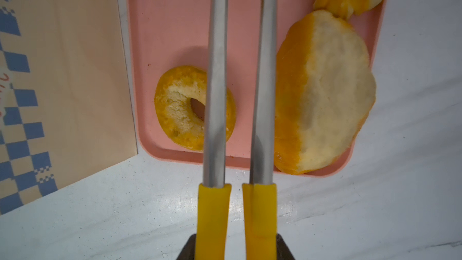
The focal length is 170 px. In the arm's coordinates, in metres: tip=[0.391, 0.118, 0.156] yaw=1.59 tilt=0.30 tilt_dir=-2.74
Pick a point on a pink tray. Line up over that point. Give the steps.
Pink tray: pixel (168, 16)
Spot straight below the gripper: (236, 244)
Error right in the image ≈ -0.098 m
Error up in the image ≈ 0.168 m
Image right, in the arm's axes = (cos(yaw), sin(yaw)) = (cos(1.59), sin(1.59)) = (-0.019, 1.000)
Image up, in the arm's axes = (-sin(yaw), cos(yaw)) = (-1.000, -0.019)
Move = error right × image right + error up × image up = -0.098 × (-0.019, 1.000) + 0.168 × (-1.000, -0.019) = (-0.166, -0.101) m
Target = tip + move = (0.391, 0.118) + (-0.166, -0.101) = (0.225, 0.017) m
Length of the move = √((-0.166)² + (-0.101)²) = 0.194 m
Lined up to begin with (within 0.02 m)? 0.194 ≥ 0.02, so no
